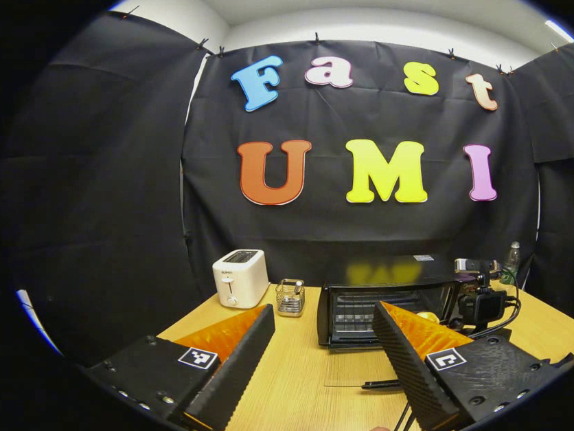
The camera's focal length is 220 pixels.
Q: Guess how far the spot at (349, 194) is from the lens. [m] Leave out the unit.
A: 0.872
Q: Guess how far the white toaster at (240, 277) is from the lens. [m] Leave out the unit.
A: 0.612
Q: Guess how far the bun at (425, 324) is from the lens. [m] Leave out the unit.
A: 0.094
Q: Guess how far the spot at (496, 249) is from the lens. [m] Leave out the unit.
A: 0.700
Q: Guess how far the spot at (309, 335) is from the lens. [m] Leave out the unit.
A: 0.492
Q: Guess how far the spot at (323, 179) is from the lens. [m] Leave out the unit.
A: 0.890
